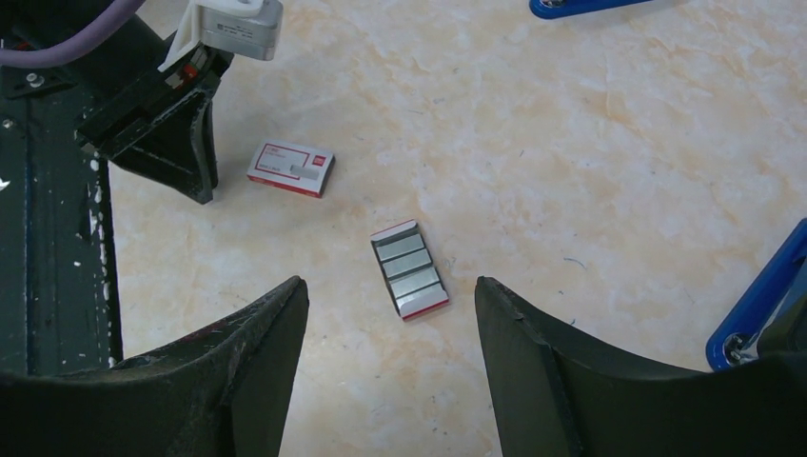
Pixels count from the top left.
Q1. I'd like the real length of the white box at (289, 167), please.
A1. It's about 7.0 centimetres long.

